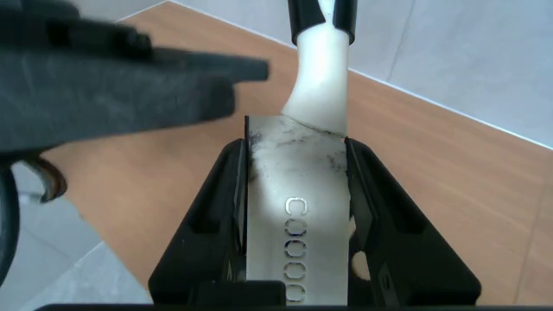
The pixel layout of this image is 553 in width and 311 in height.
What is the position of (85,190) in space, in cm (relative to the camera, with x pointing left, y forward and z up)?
(32.1, 47.8, -6.1)

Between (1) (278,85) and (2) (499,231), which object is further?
(1) (278,85)

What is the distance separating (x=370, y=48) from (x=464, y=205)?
0.34 metres

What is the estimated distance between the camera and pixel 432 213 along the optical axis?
1.389ft

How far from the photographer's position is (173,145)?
543mm

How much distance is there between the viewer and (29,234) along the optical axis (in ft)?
3.08

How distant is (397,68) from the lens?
56.0cm

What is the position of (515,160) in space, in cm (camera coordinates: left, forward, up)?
(-41.5, 48.2, -1.0)

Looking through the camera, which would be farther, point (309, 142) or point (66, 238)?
point (66, 238)

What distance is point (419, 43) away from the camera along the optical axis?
502mm

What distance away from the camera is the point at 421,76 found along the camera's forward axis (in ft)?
1.77

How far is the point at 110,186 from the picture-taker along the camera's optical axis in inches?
19.06

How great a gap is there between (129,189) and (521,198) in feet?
2.07

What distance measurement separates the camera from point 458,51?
0.47m

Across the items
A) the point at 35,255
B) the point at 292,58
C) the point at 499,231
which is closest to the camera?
the point at 499,231

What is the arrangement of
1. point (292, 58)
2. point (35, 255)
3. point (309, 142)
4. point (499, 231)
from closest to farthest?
1. point (309, 142)
2. point (499, 231)
3. point (292, 58)
4. point (35, 255)

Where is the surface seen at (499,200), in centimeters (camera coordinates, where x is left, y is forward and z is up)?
(-35.0, 43.5, -7.2)

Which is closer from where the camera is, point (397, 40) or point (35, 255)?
point (397, 40)

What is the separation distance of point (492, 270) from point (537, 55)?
0.31 meters

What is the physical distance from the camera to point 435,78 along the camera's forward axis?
1.712 feet

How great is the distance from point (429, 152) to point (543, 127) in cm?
17.2

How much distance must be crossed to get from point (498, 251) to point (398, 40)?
1.251ft

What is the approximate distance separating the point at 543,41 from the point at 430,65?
5.95 inches
